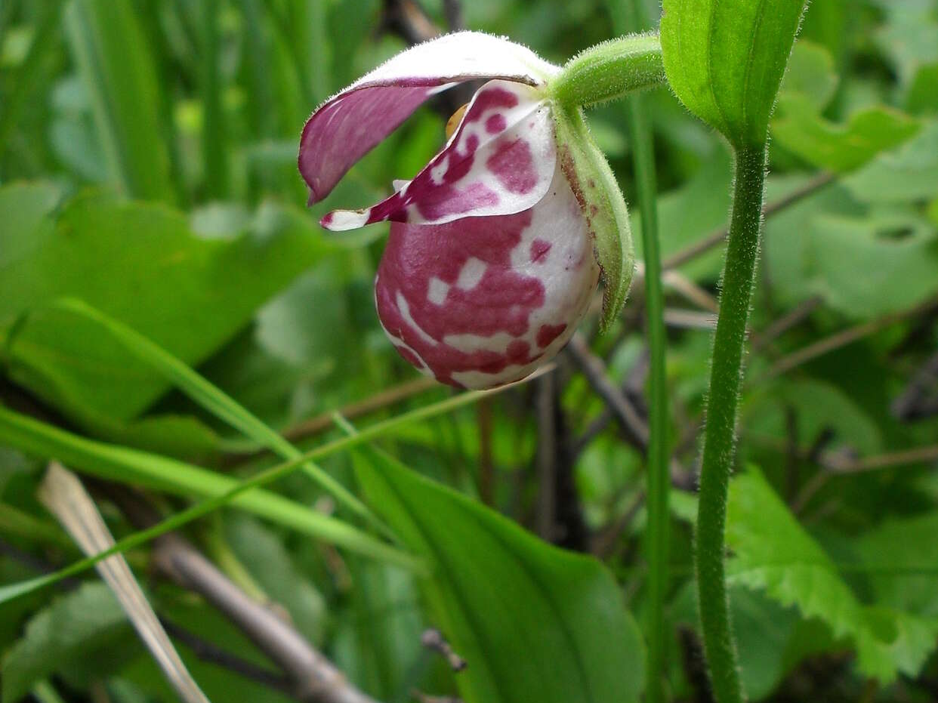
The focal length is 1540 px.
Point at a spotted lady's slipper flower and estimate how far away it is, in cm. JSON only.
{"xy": [478, 211], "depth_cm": 13.3}
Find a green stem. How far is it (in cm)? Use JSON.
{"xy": [715, 543], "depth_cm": 13.9}
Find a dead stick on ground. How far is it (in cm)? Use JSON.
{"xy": [183, 681], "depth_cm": 15.9}
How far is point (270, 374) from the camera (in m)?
0.20
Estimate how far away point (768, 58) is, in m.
0.12
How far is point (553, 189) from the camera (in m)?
0.14
